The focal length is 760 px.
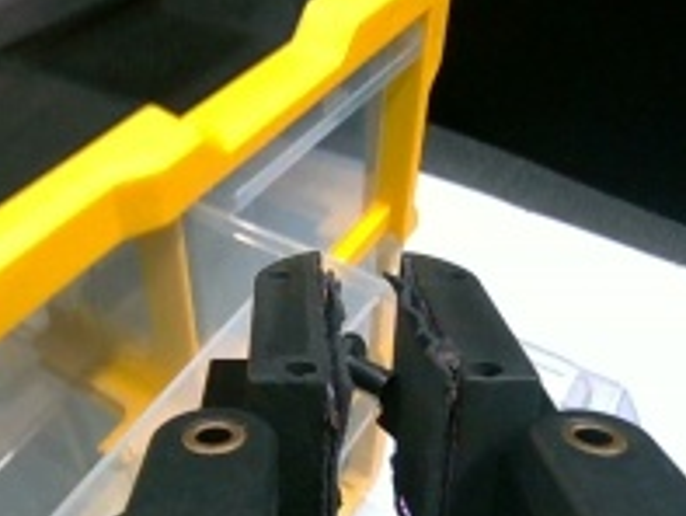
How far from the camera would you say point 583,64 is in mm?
1489

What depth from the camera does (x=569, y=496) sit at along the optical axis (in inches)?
2.56

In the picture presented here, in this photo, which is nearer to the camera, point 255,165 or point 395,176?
point 255,165

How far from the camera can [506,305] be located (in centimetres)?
57.5

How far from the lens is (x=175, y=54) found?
20.5cm

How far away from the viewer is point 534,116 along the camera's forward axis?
1.613 m

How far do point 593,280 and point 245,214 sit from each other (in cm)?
44.4

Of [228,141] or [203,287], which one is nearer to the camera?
[228,141]

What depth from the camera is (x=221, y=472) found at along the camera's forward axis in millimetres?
65

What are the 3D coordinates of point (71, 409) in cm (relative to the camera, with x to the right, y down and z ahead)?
(-8.9, 4.9, 23.8)

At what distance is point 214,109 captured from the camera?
0.185 metres

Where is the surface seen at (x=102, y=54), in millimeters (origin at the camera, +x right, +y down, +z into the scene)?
(-64, -54, 200)

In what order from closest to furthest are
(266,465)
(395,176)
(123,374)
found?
(266,465)
(123,374)
(395,176)

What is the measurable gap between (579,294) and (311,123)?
42.6 cm

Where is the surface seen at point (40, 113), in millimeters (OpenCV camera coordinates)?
(-69, -33, 168)

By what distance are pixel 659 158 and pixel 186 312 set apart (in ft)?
4.854

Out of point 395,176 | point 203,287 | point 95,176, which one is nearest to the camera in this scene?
point 95,176

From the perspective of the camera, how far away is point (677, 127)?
1.460m

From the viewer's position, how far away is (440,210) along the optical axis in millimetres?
657

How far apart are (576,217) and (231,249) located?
1.544 metres

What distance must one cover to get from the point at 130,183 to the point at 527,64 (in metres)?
1.499

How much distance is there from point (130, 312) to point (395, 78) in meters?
0.122

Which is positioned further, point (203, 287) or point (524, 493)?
point (203, 287)
